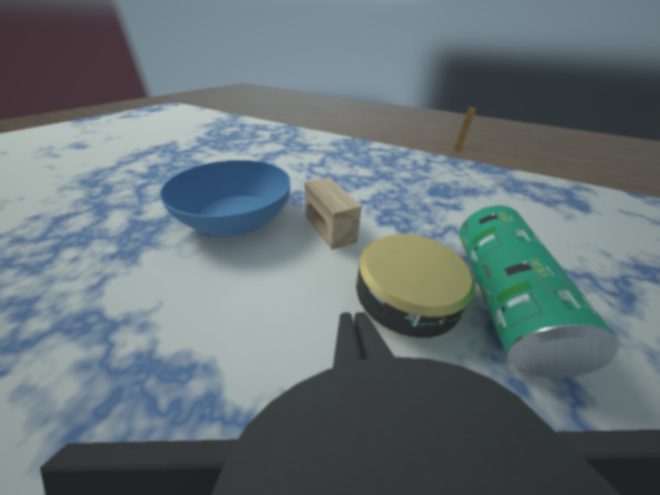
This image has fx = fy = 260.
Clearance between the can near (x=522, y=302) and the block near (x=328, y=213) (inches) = 3.8
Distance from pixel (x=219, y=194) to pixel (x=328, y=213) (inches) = 6.2
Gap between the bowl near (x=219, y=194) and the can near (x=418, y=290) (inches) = 3.8
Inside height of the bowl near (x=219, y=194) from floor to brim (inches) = 1.5
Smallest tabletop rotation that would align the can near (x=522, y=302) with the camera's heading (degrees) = 7
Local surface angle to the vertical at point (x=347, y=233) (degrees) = 0
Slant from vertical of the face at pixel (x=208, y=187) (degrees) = 37
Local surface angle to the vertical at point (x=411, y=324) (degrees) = 0
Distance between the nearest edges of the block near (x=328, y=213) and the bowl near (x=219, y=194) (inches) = 0.6
